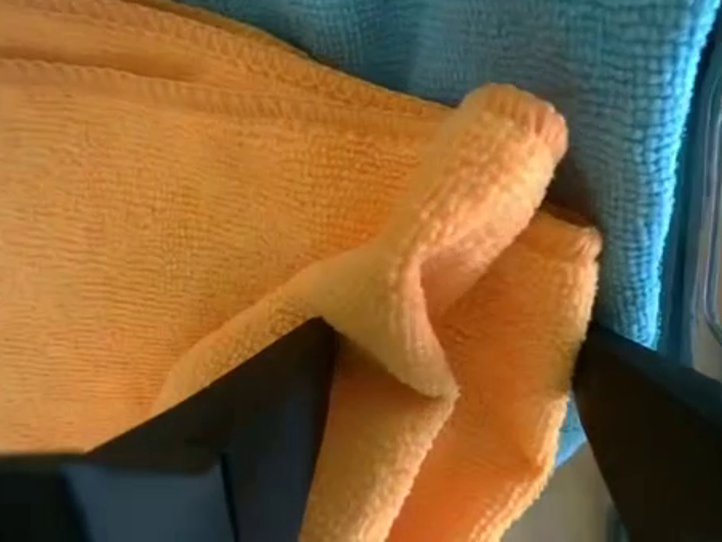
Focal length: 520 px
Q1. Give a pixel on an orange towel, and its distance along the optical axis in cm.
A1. (x=144, y=176), 12.3 centimeters

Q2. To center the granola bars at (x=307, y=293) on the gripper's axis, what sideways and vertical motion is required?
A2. I can't find the granola bars in this picture.

